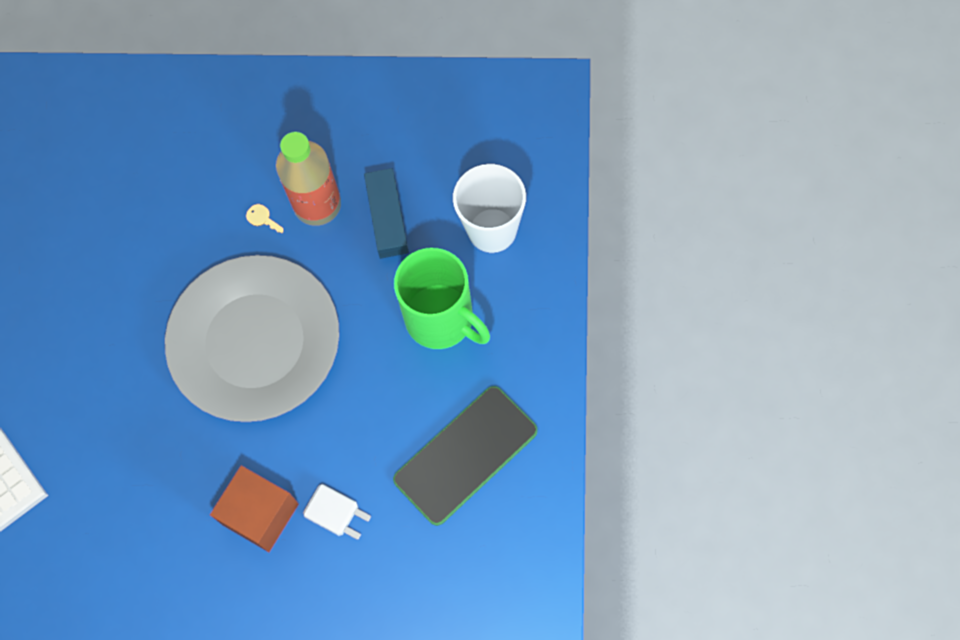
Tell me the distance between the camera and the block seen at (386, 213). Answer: 1.53 metres
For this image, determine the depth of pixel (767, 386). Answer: 2.21 metres
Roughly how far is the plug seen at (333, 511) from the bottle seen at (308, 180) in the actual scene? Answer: 0.36 metres
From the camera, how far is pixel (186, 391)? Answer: 1.47 metres
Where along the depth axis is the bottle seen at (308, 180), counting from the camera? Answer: 1.45 metres
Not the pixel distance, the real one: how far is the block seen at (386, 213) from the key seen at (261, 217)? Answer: 0.15 metres
